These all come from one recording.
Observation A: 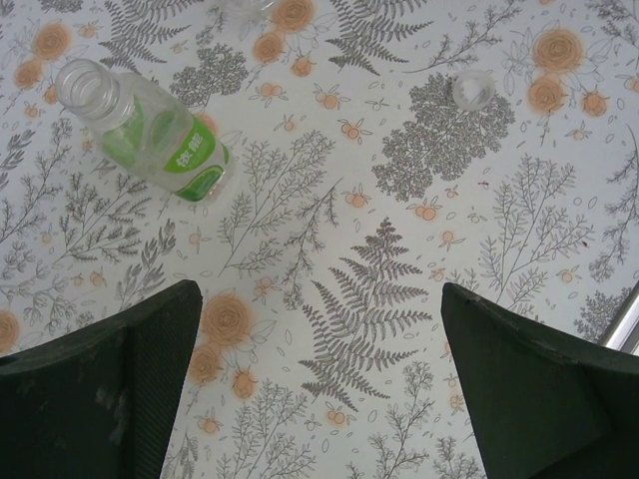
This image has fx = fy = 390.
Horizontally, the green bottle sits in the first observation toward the left.
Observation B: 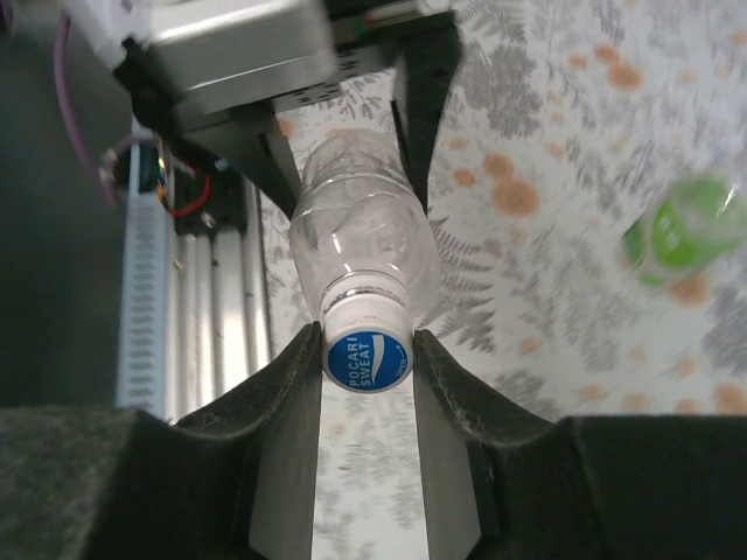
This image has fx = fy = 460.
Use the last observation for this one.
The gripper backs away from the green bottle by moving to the left.
